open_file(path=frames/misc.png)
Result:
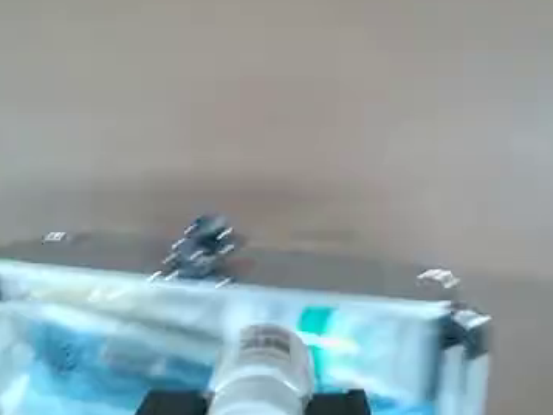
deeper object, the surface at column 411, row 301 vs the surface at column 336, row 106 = surface at column 336, row 106
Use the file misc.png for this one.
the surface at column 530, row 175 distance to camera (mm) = 342
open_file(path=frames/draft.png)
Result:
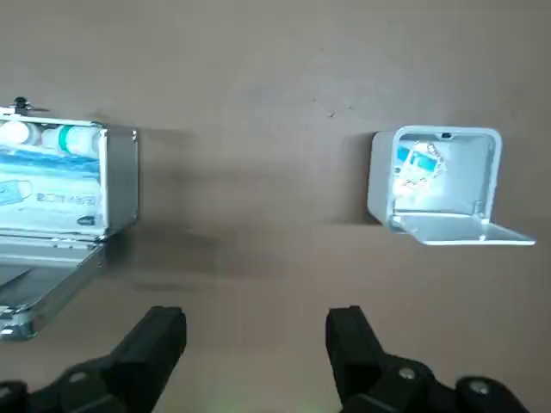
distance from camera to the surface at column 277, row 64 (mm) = 527
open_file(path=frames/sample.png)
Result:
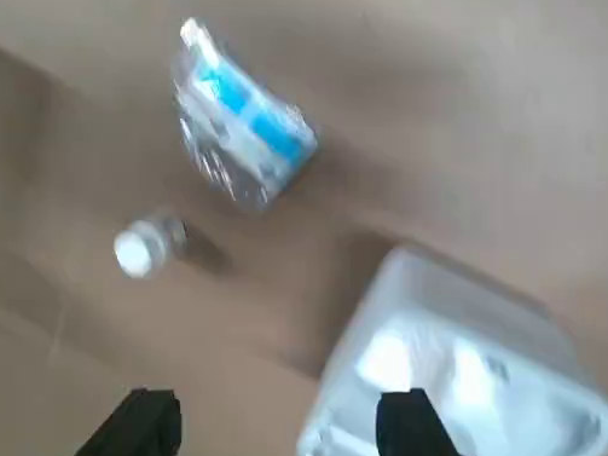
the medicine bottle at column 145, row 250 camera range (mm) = 341
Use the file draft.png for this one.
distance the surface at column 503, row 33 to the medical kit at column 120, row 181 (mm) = 637
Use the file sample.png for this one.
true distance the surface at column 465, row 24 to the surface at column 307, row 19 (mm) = 105
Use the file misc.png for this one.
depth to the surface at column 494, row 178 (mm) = 345
